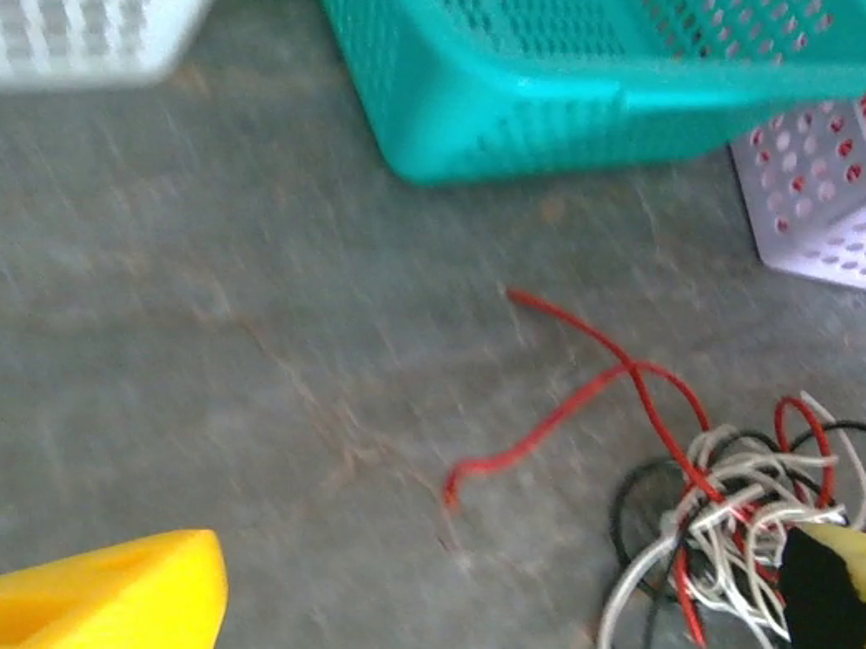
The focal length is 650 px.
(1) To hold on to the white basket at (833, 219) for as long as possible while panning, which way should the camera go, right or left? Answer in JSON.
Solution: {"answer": "right"}
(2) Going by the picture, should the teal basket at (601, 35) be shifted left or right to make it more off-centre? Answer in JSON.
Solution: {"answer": "right"}
